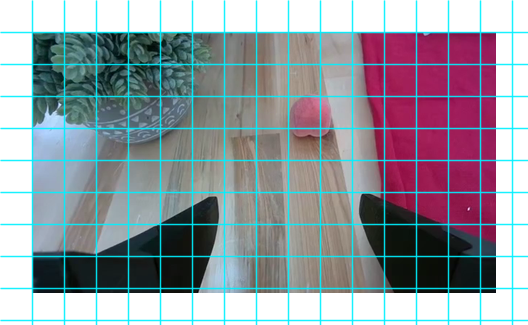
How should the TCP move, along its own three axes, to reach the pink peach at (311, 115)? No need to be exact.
right 2 cm, up 3 cm and forward 8 cm
